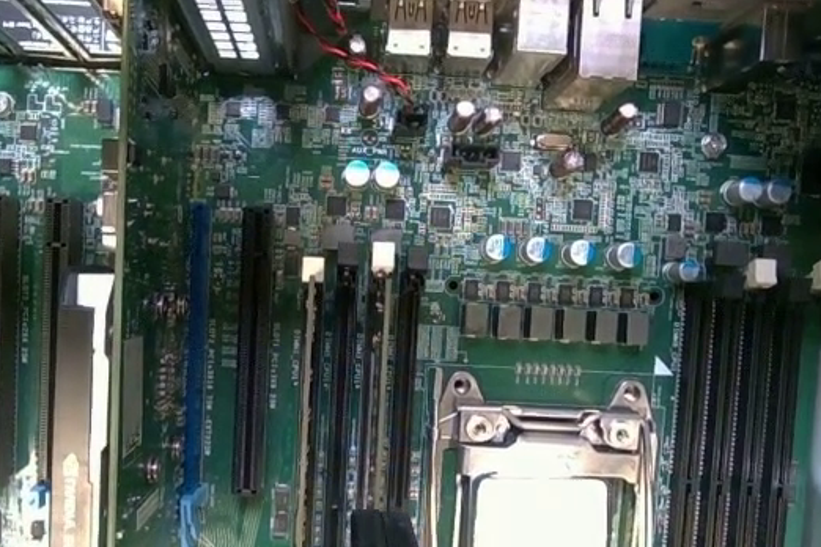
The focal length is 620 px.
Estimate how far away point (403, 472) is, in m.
0.201
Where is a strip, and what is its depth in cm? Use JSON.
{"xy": [257, 227], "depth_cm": 19.3}
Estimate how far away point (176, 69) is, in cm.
16.0
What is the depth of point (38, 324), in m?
0.199
